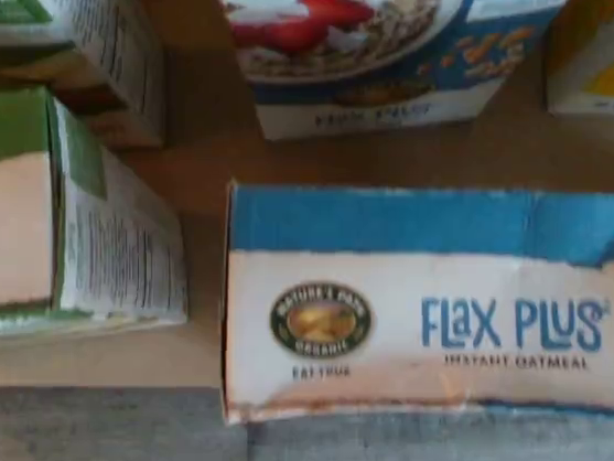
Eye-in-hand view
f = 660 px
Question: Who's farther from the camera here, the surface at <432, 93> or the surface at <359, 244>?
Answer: surface at <432, 93>

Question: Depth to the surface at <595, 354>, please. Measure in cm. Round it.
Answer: 19

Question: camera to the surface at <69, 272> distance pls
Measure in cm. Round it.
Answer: 20

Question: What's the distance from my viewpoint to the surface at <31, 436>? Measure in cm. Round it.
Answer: 46

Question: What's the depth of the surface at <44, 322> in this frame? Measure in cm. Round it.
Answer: 20

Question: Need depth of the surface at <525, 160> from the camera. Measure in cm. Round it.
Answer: 40

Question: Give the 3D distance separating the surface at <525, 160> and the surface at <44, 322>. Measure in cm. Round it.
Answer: 30

